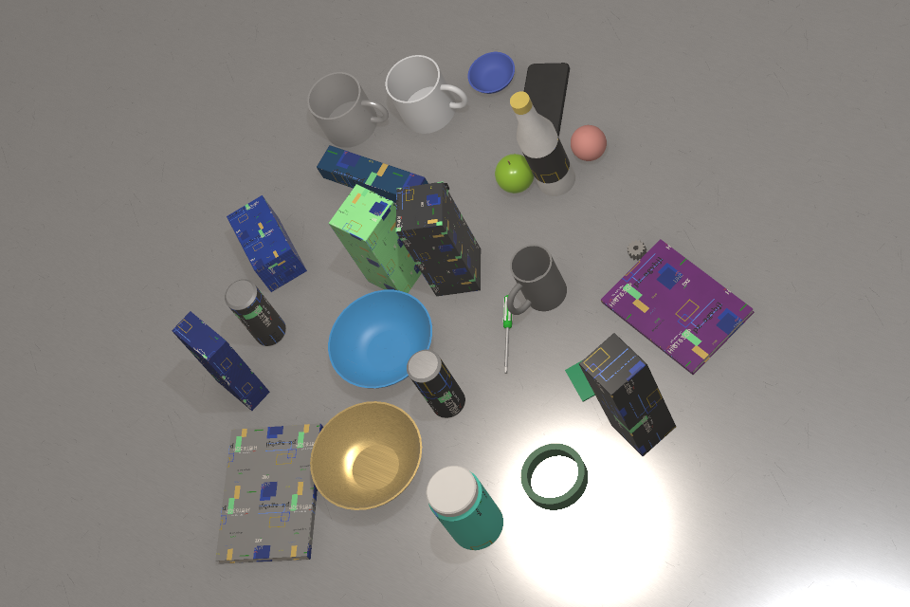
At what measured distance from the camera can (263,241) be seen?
10.402ft

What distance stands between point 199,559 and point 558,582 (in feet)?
1.854

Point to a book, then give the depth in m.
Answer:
[268, 495], 3.023 m

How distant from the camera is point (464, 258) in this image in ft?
9.923

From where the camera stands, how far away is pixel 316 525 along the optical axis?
2991 millimetres

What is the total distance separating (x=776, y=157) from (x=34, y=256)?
1.257m

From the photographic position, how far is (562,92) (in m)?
3.221

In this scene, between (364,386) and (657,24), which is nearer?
(364,386)

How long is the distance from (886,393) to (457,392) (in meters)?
0.625

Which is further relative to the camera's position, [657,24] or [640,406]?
[657,24]

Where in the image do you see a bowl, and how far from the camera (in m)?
[491, 72], 3.286 m

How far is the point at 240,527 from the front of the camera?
301.1cm

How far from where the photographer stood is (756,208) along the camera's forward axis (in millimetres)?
3028

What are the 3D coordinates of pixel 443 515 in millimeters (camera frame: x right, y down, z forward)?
(-17, 296, 2791)

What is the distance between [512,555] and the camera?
113.26 inches

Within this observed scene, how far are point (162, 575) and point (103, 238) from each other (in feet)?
2.088

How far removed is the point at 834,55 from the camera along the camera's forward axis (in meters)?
3.115

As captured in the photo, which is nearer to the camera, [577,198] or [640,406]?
[640,406]

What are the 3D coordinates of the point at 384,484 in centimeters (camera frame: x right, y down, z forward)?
(-10.6, 27.0, 298.6)
